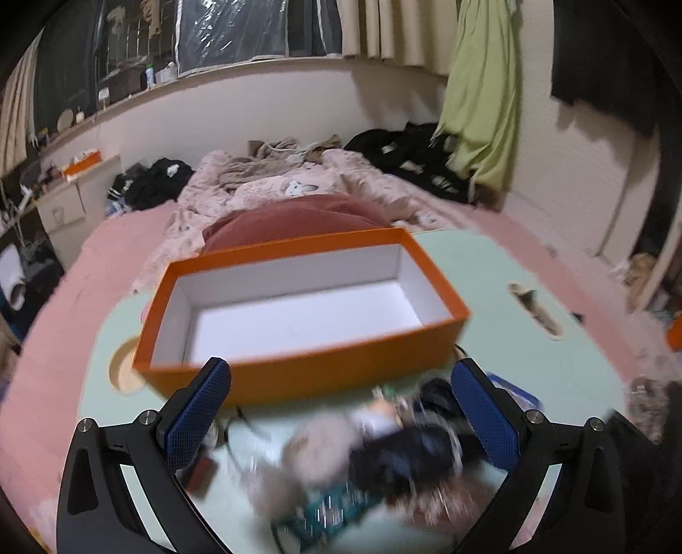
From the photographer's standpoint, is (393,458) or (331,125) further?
(331,125)

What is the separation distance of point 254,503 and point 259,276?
0.658 feet

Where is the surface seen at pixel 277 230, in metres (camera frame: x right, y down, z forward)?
(-0.085, -0.078, 0.351)

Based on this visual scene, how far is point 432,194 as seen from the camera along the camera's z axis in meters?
1.013

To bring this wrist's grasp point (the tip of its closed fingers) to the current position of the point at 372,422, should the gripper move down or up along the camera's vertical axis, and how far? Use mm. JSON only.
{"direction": "down", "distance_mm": 52}

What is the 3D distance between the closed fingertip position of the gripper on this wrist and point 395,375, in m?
0.088

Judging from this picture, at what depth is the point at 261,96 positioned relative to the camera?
975 mm

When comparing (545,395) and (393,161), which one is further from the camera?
(393,161)

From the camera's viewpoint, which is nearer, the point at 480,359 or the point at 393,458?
the point at 393,458

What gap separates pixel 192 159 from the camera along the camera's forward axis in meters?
1.068

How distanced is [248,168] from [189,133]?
0.482 metres

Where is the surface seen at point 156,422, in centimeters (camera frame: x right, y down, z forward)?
(-5.7, 4.3, 6.0)

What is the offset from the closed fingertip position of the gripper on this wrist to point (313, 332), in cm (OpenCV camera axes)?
(-2.4, 0.8, 11.2)

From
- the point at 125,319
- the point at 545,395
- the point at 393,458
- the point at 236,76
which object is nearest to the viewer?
the point at 393,458

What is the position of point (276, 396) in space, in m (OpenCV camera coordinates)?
(-0.047, 0.082, 0.182)

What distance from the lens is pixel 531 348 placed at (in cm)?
21.9

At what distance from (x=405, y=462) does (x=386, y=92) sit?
1.464 meters

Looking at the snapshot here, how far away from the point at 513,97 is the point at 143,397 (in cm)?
127.1

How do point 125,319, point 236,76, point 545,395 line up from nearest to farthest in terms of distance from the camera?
point 545,395, point 125,319, point 236,76

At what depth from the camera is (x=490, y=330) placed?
9.60 inches

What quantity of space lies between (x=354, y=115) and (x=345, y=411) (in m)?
1.343

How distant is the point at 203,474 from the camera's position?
140 millimetres

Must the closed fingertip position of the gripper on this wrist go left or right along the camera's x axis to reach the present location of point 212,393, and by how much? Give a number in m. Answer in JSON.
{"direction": "left", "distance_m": 0.050}

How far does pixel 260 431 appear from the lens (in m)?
0.175

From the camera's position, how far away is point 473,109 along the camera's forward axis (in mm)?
755

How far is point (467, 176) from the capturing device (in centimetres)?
94.2

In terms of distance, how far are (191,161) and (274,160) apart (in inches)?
19.22
